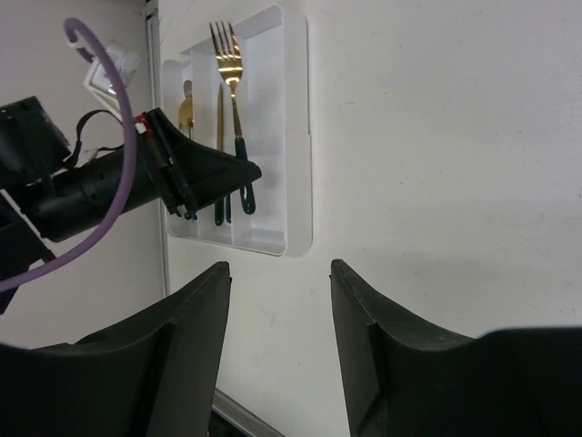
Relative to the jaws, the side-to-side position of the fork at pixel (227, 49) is 67 mm to the left.
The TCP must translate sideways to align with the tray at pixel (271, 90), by 19 mm to the left.
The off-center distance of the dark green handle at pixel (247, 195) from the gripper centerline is 45 mm to the left.
